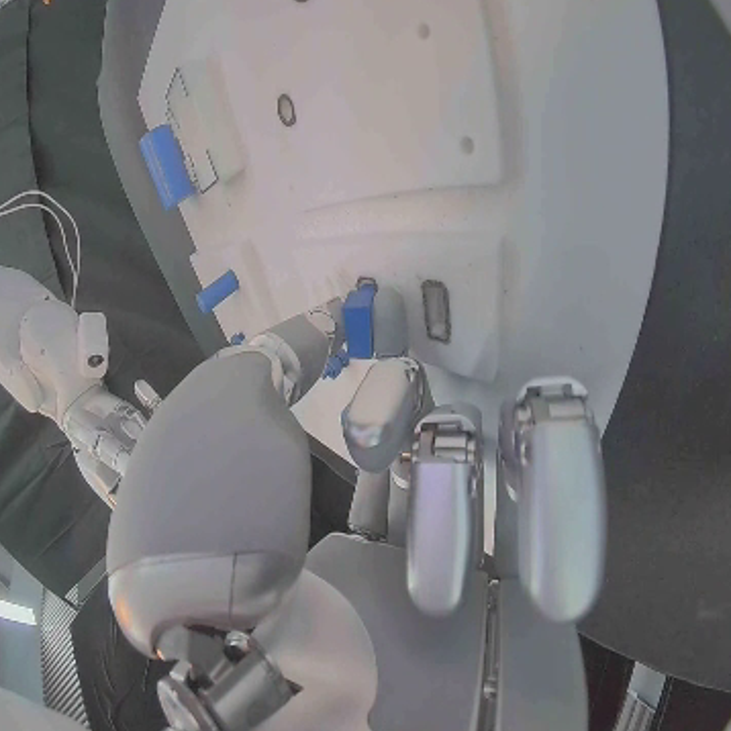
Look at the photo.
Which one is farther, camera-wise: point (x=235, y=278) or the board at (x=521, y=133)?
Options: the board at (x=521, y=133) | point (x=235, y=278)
point (x=235, y=278)

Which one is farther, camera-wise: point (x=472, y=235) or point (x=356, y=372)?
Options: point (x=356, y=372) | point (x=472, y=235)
point (x=356, y=372)

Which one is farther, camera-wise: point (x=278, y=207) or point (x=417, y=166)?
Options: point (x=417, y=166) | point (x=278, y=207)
point (x=278, y=207)

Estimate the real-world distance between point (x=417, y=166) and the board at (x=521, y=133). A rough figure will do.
4 cm.

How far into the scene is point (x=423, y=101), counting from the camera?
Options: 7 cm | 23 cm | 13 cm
7 cm

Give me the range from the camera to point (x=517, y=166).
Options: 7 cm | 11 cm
7 cm

